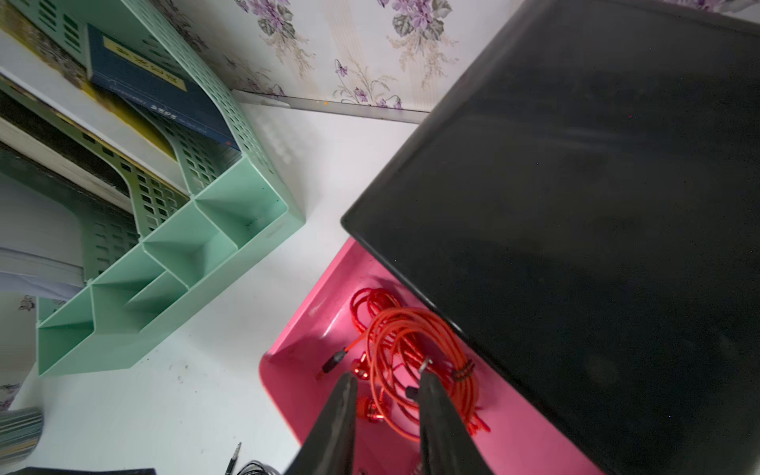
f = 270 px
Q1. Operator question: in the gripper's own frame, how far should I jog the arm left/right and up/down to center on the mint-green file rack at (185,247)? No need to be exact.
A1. 27 cm to the left, 9 cm down

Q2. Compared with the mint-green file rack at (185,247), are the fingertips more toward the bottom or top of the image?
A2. bottom

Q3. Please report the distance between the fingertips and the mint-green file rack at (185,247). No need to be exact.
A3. approx 38 cm

